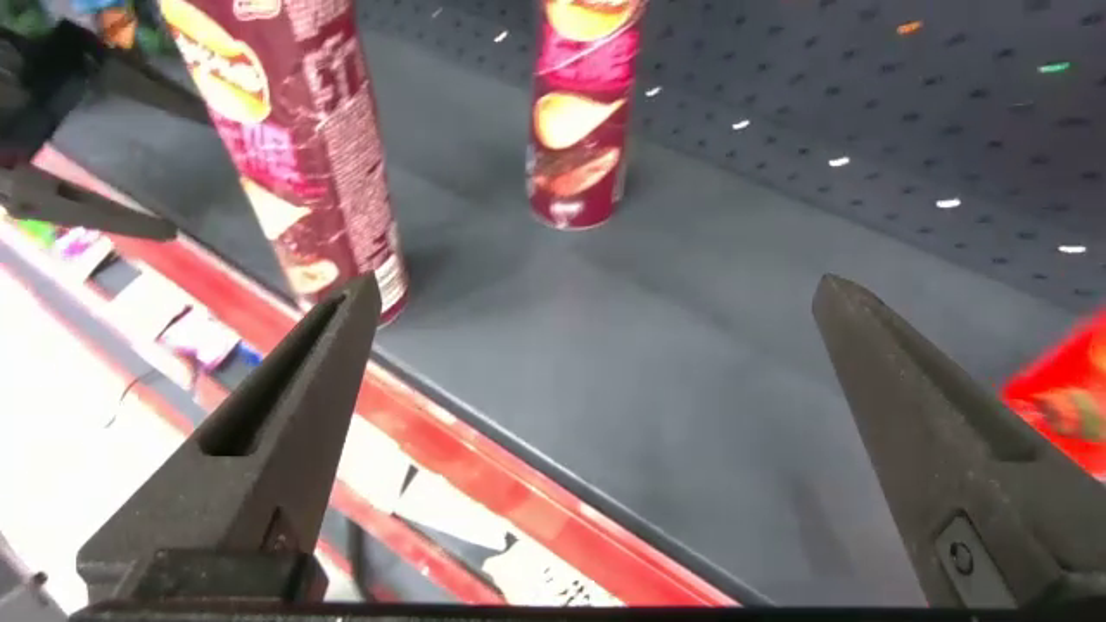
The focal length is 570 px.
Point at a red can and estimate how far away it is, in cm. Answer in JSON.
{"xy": [590, 35], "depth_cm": 29.2}
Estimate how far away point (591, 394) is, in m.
0.314
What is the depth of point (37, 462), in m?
1.197
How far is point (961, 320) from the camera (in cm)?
36.9
